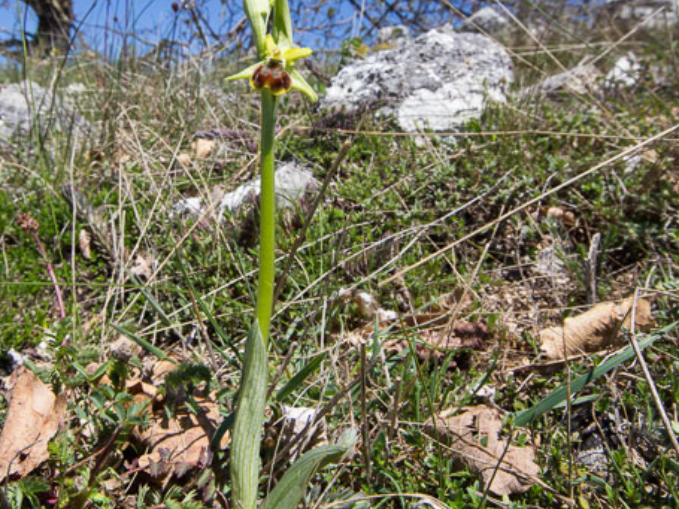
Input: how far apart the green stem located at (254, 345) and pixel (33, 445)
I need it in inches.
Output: Around 4.1 inches.
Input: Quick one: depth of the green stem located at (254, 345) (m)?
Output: 0.212 metres, roughly.
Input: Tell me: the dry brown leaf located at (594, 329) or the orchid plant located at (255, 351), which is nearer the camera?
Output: The orchid plant is closer to the camera.
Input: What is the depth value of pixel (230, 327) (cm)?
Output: 33.6 centimetres, roughly.
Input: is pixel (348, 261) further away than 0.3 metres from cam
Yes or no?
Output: yes
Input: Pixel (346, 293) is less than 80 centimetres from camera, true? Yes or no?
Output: yes
